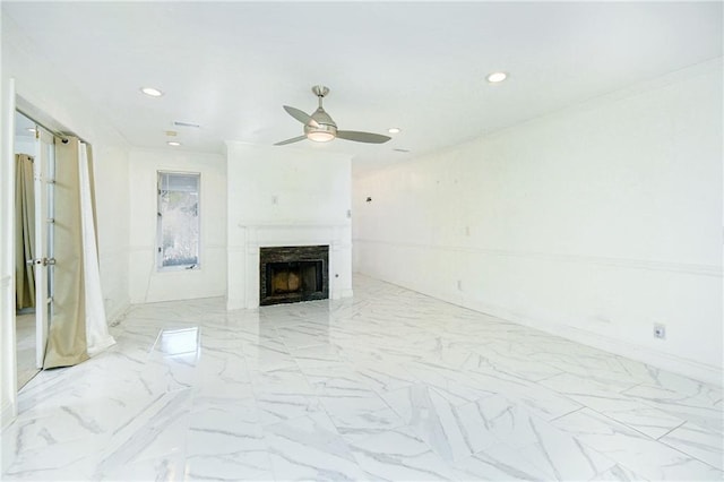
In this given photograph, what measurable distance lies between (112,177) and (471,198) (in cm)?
481

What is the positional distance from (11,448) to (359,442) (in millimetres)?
1887

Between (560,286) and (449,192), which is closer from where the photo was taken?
(560,286)

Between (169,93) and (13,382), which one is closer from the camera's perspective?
(13,382)

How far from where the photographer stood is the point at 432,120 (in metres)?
3.98

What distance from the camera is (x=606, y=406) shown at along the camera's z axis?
230cm

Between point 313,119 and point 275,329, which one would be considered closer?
point 313,119

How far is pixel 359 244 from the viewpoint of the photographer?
8.34 meters

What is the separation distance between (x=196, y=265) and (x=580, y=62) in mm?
5678

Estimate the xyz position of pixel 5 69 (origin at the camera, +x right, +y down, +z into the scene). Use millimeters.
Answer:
(-2149, -1032, 2061)

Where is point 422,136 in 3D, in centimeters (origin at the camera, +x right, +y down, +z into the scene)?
(82, -142, 464)

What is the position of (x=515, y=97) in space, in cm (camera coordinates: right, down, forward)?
(148, -138, 329)

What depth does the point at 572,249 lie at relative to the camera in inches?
142

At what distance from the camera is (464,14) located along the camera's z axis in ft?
6.57

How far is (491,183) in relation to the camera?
460 centimetres

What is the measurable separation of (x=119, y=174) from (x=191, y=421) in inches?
155

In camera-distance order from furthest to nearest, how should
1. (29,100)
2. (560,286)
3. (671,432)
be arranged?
(560,286), (29,100), (671,432)

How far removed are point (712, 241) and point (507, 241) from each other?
194cm

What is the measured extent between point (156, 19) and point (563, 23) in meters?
2.48

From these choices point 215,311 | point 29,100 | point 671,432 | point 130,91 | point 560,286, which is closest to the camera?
point 671,432

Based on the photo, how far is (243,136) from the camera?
455cm

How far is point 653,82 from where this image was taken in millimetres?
2889

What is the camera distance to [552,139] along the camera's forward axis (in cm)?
377
